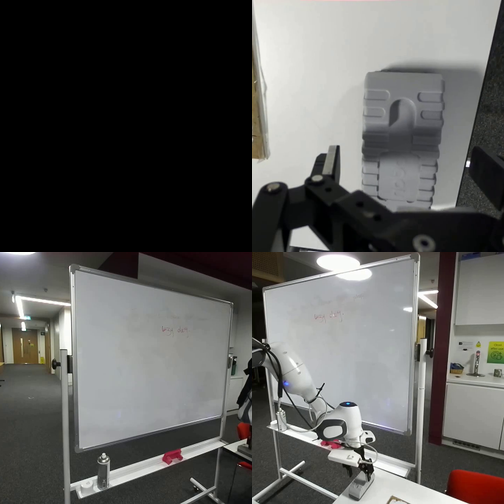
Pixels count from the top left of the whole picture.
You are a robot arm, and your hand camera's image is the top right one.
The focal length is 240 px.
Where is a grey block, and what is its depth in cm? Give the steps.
Location: (402, 136)
Edges: (362, 139), (440, 143)
Size in the image = √((440 - 362)² + (143 - 139)²) = 78 px
Physical size ≈ 5.2 cm
Depth = focal length · physical size / size in the image = 240 · 5.2 / 78 = 16.0 cm
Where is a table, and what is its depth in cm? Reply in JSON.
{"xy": [309, 105], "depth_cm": 21.9}
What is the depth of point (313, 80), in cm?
21.0
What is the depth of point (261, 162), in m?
0.25
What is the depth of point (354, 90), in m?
0.21
